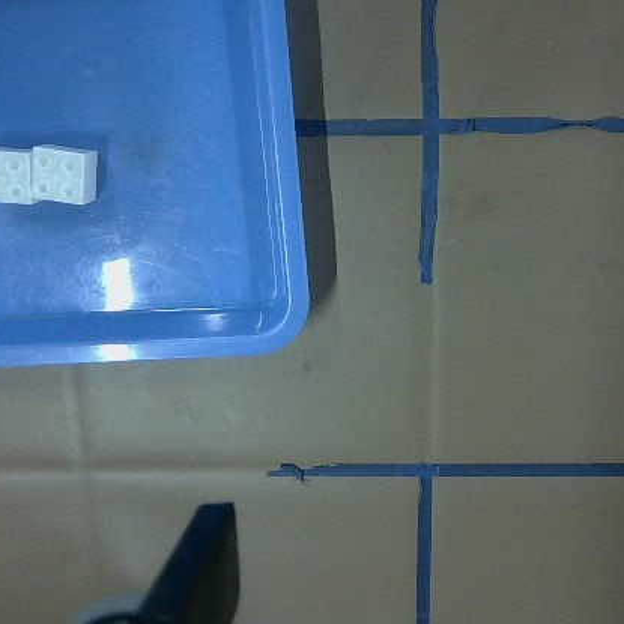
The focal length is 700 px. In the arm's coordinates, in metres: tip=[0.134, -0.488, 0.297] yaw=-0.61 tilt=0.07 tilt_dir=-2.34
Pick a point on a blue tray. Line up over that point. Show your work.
Blue tray: at (118, 30)
Spot straight below the gripper: (418, 266)
Error right in the image ~ -0.181 m
Error up in the image ~ 0.152 m
Image right, in the arm's axes = (cos(yaw), sin(yaw)) = (cos(-0.61), sin(-0.61)) = (0.820, -0.573)
Image up, in the arm's axes = (-sin(yaw), cos(yaw)) = (0.573, 0.820)
Move = error right * image right + error up * image up = -0.181 * (0.820, -0.573) + 0.152 * (0.573, 0.820) = (-0.061, 0.228) m
New position = tip + move = (0.134, -0.488) + (-0.061, 0.228) = (0.073, -0.260) m
Length of the move = sqrt((-0.061)**2 + 0.228**2) = 0.236 m
Already lined up (within 0.02 m)? 0.236 >= 0.02, so no
